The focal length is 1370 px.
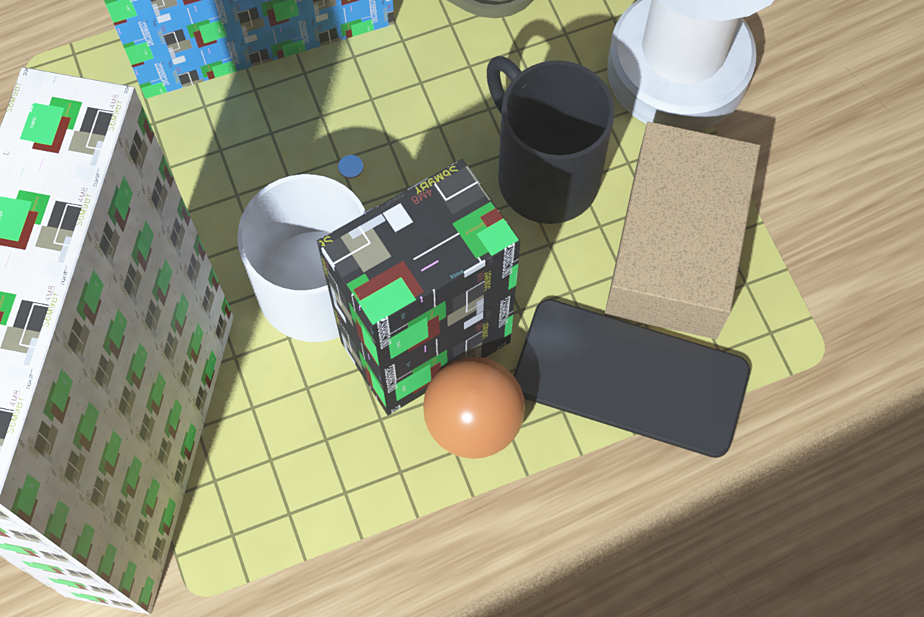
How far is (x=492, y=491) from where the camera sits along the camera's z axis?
913 mm

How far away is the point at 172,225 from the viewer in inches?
30.33

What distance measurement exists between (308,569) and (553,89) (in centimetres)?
36.4

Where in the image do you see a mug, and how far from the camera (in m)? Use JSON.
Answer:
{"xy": [554, 126], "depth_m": 0.995}

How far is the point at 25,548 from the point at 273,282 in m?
0.305

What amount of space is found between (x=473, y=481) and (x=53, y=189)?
14.86 inches

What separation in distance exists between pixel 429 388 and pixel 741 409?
21.7cm

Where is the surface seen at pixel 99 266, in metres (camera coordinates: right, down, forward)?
(-0.176, -0.020, 0.663)

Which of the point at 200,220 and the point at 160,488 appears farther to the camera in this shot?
the point at 200,220

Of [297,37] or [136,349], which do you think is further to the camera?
[297,37]

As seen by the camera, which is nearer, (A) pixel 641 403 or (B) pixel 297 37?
(A) pixel 641 403

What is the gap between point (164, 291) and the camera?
77.9 cm

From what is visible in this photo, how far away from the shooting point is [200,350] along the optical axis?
34.76 inches

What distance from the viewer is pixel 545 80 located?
935 millimetres

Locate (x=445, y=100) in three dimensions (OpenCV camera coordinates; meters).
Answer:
(-0.013, -0.154, 1.020)

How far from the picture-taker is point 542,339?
94.3 centimetres

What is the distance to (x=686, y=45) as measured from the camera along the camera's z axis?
94.0cm

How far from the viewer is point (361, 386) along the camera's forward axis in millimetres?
939
